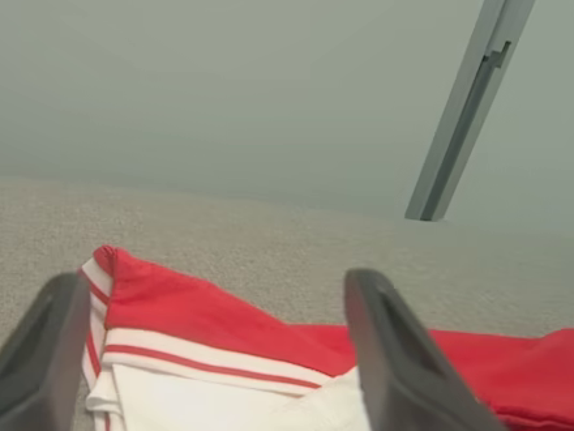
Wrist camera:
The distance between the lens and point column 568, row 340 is 380 mm.
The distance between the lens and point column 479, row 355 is 360 mm.
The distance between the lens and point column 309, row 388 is 272 mm.
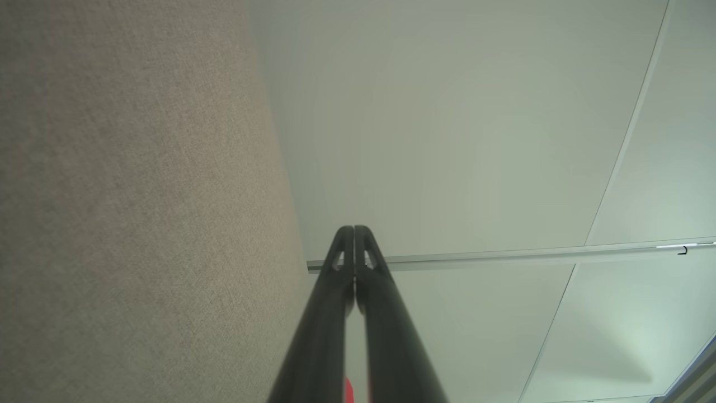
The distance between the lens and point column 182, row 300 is 197 mm.
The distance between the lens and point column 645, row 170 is 726 mm.
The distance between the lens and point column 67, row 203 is 126 mm.
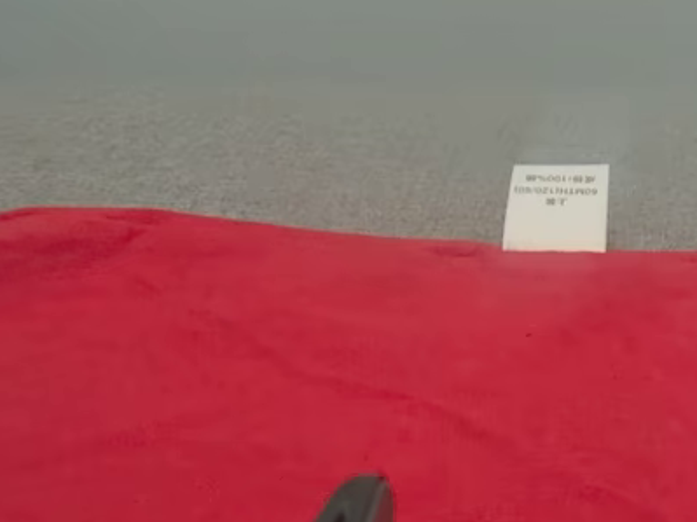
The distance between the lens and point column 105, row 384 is 202 mm.
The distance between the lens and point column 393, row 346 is 198 mm.
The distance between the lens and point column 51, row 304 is 231 mm.
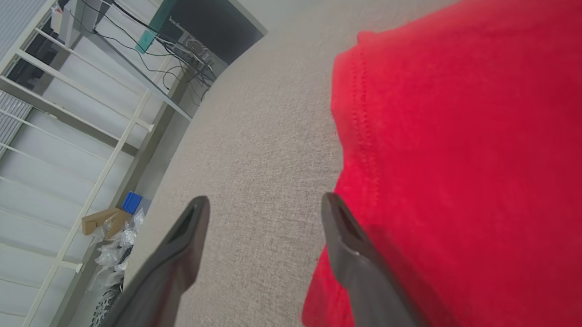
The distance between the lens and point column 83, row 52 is 1781 mm.
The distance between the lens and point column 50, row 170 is 1660 mm.
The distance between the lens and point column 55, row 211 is 1671 mm.
